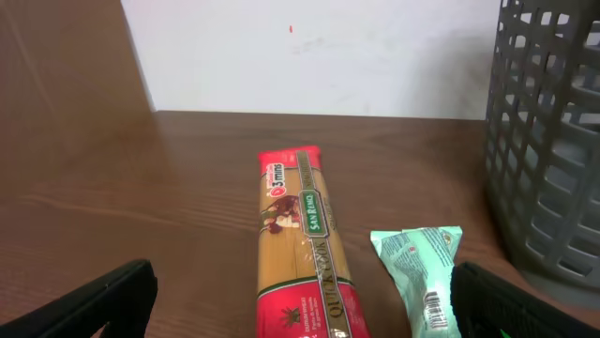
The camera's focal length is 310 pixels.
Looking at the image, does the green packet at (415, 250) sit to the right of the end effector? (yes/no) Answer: yes
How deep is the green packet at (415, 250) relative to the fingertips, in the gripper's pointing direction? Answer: 13.3 centimeters
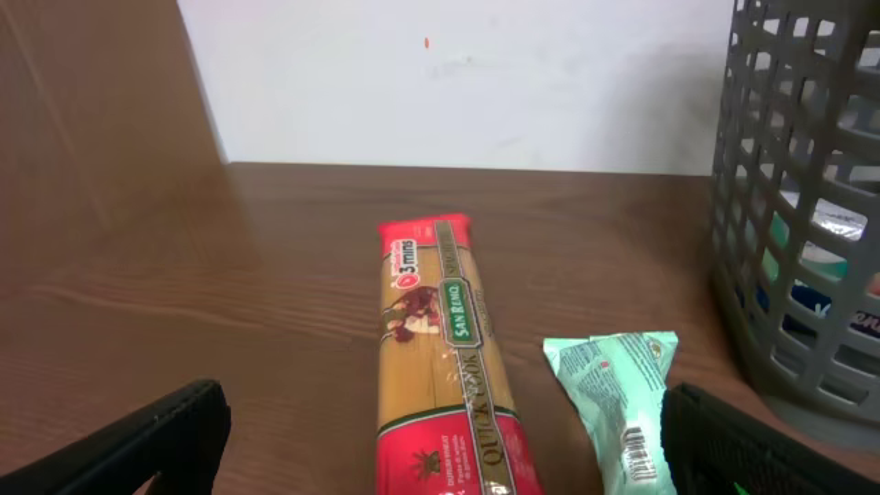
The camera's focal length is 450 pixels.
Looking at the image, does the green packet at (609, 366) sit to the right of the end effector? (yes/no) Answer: yes
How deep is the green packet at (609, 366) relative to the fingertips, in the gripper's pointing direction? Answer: 13.3 centimeters
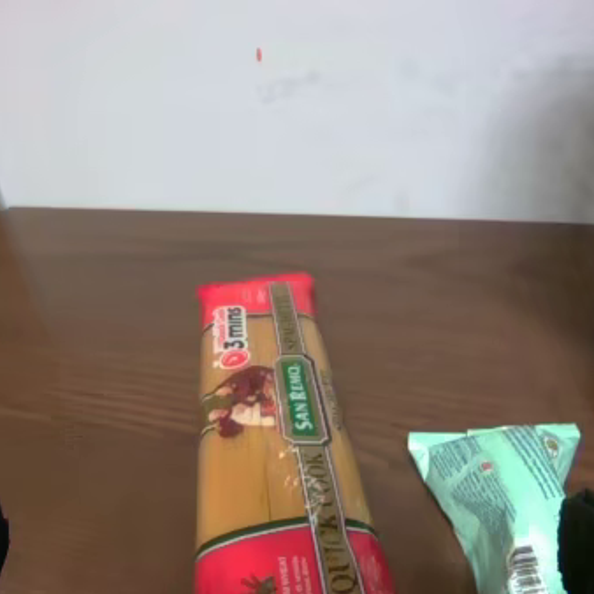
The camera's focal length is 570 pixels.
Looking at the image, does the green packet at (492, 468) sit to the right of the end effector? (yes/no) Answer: yes
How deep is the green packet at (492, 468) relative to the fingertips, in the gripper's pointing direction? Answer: 13.3 centimeters
